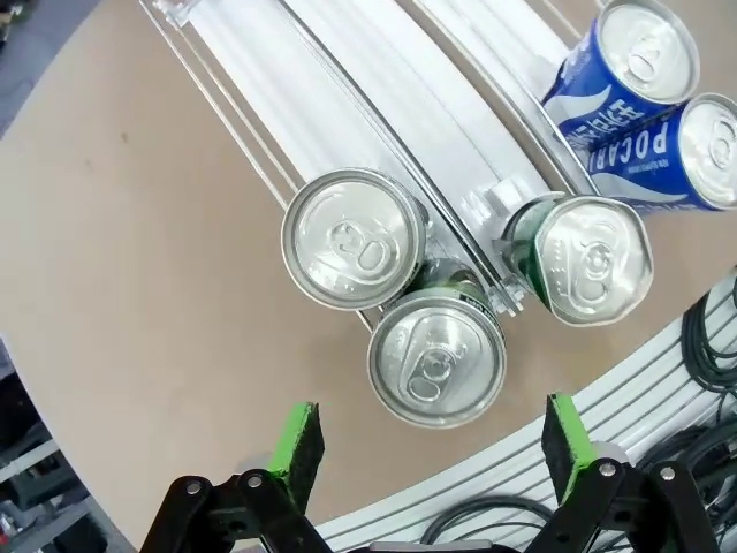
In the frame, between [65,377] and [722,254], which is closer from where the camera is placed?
[722,254]

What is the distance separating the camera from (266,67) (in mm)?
289

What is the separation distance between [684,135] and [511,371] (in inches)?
8.40

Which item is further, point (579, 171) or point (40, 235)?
point (40, 235)

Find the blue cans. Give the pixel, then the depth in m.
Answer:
(674, 161), 0.138 m

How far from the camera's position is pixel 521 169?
269mm

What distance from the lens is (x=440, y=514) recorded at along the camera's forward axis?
1.615 ft

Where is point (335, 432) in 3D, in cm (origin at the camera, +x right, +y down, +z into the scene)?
(-3.2, 11.6, 33.6)

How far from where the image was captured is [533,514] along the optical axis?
18.47 inches

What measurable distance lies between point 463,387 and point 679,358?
1.401ft

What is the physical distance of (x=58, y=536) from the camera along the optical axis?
4.086 feet

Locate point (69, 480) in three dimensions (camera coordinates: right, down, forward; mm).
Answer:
(-1531, 935, 1545)

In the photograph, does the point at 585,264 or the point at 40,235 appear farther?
the point at 40,235

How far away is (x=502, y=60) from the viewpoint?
25.8 cm

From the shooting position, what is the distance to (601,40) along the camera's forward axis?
5.15 inches

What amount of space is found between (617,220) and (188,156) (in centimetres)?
32.2

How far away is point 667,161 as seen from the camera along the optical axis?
14.5 cm

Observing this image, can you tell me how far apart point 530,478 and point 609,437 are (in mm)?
114
